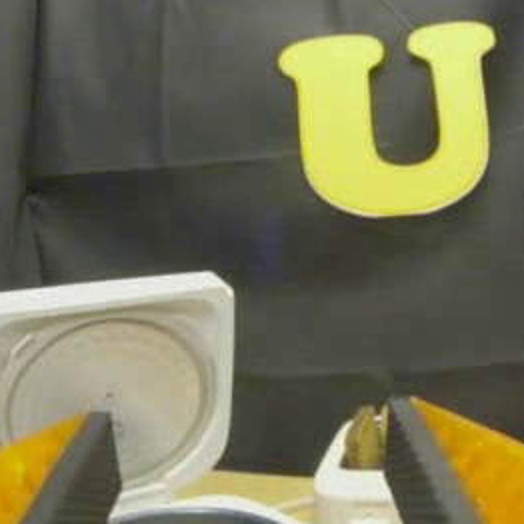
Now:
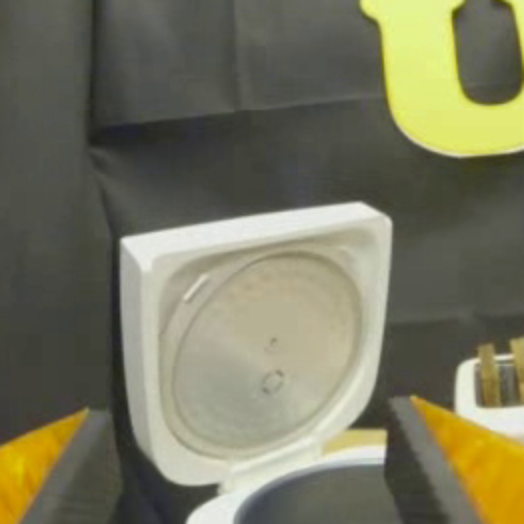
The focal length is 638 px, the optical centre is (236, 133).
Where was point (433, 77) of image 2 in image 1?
[347, 136]
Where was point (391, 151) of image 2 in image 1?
[306, 208]
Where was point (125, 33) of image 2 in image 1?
[64, 85]
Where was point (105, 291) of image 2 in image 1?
hidden
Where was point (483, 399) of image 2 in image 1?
[347, 460]
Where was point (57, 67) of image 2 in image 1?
out of view
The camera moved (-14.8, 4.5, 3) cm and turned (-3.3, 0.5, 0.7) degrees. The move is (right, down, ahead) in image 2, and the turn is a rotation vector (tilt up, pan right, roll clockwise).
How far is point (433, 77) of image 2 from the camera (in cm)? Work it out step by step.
Same point in image 1: (347, 136)
Lens distortion: too large to triangulate
Depth by eye ≈ 98.0 cm
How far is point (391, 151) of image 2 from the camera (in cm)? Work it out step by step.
Same point in image 1: (306, 208)
Lens distortion: too large to triangulate
Depth by eye ≈ 100.1 cm
